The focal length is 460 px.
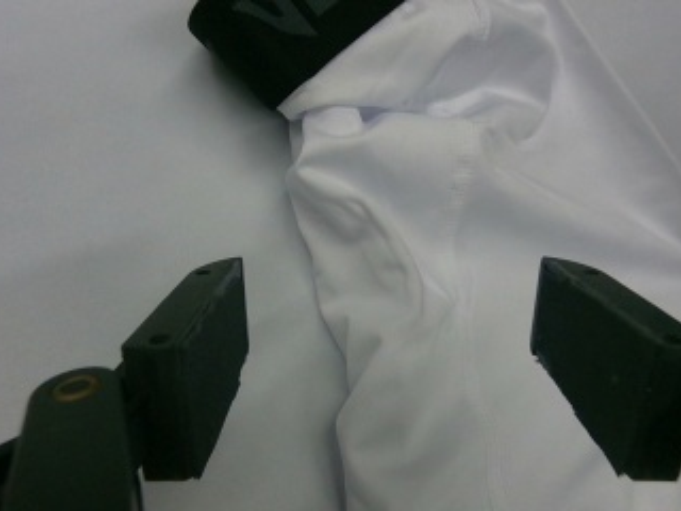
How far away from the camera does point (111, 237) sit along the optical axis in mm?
137

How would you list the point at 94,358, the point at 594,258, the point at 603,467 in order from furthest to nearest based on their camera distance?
the point at 594,258 → the point at 603,467 → the point at 94,358

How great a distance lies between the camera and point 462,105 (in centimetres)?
18.1

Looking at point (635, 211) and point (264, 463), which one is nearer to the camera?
point (264, 463)

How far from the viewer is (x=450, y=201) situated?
158mm

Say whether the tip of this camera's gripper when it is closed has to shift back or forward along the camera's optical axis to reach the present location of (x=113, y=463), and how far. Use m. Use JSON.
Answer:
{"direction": "back", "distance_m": 0.061}

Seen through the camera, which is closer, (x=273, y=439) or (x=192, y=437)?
(x=192, y=437)

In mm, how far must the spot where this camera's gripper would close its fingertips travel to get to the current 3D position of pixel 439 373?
39

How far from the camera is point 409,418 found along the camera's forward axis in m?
0.12

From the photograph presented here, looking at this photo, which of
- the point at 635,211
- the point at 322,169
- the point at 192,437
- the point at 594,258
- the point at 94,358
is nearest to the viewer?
the point at 192,437

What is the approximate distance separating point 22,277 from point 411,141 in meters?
0.12

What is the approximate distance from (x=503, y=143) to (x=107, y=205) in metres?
0.15

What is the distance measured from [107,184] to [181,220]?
24 mm

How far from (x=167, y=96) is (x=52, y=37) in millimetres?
39

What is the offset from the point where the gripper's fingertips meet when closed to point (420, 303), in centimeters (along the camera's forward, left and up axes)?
(2.4, -1.0, -0.8)

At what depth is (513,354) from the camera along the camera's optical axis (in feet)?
0.56

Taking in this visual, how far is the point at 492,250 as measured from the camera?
0.587 feet

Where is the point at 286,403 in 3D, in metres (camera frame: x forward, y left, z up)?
(0.138, 0.016, -0.044)

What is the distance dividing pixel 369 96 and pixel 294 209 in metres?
0.04

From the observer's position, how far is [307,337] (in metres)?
0.15

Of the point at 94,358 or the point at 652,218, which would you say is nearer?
the point at 94,358

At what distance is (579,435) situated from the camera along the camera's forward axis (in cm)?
16.9

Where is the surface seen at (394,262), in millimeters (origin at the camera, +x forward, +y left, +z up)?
(143, -17, -2)

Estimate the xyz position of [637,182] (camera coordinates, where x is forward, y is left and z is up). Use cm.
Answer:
(22.8, -15.0, 3.7)

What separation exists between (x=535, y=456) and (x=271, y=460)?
94 mm

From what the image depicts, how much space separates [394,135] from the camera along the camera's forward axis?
0.15m

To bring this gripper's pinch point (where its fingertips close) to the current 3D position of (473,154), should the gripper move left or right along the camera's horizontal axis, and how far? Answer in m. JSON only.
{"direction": "right", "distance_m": 0.032}
